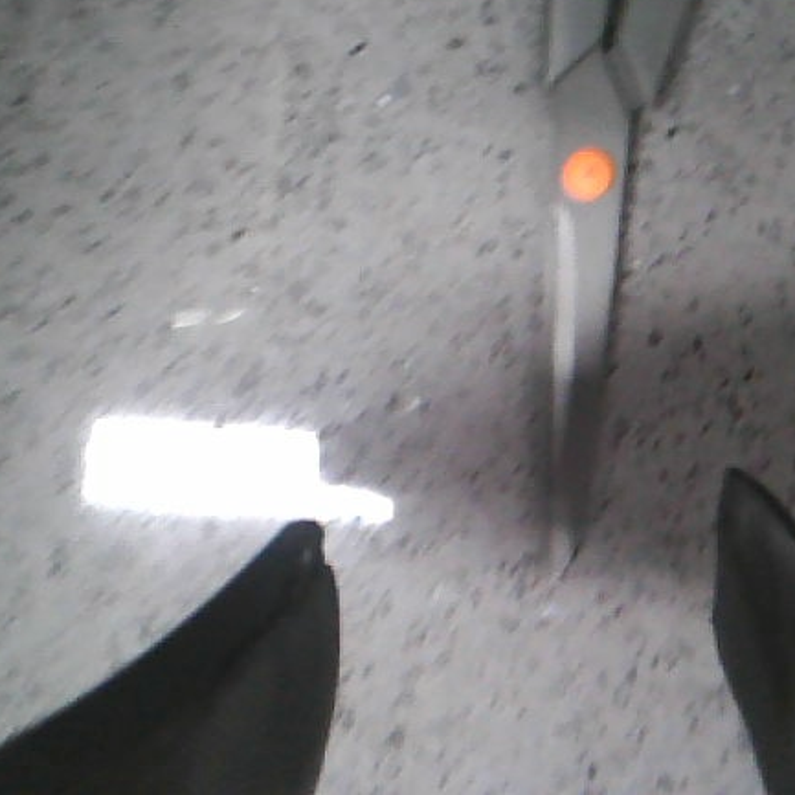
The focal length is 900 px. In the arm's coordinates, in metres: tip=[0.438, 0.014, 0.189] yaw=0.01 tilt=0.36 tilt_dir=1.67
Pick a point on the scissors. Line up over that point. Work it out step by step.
Scissors: pixel (619, 10)
Spot straight below the gripper: (545, 486)
Offset right in the picture ≈ 0.016 m
Offset up in the picture ≈ 0.095 m
Picture right, in the arm's axes = (cos(yaw), sin(yaw)) = (cos(0.01), sin(0.01)) = (1.000, 0.010)
Picture up, in the arm's axes = (-sin(yaw), cos(yaw)) = (-0.010, 1.000)
Move = offset right * picture right + offset up * picture up = 0.016 * (1.000, 0.010) + 0.095 * (-0.010, 1.000) = (0.015, 0.095) m
Goal = tip + move = (0.438, 0.014) + (0.015, 0.095) = (0.453, 0.109) m
Length of the move = sqrt(0.015^2 + 0.095^2) = 0.096 m
Lined up before moving (within 0.02 m)? 0.096 >= 0.02, so no
